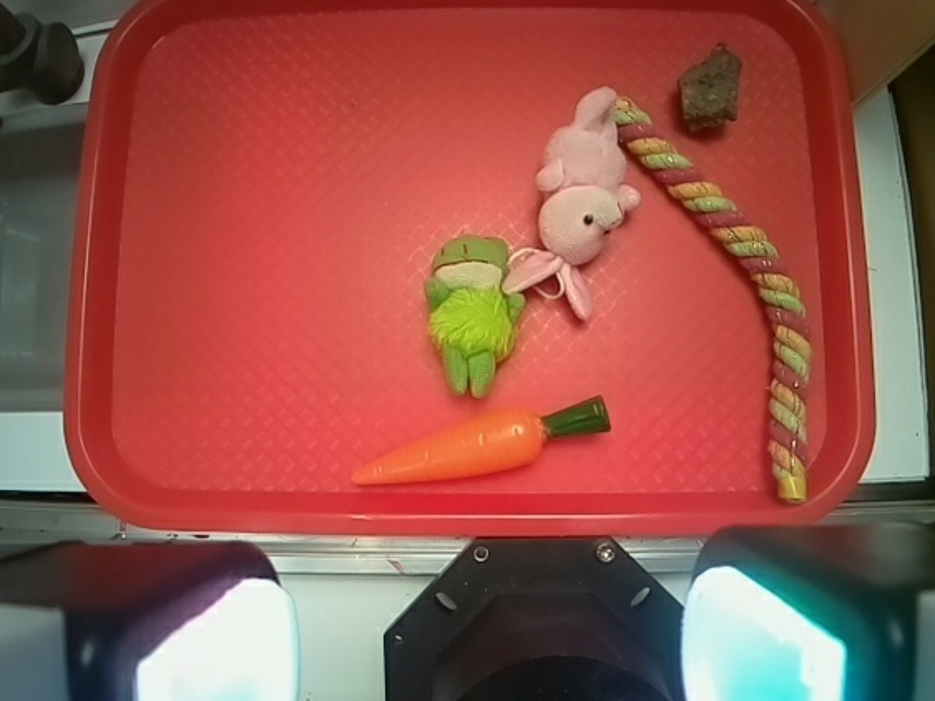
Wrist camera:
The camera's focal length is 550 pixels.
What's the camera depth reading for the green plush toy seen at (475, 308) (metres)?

About 0.255 m.

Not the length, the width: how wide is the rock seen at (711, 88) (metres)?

About 0.032 m.

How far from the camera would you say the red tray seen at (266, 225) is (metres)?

About 0.289 m.

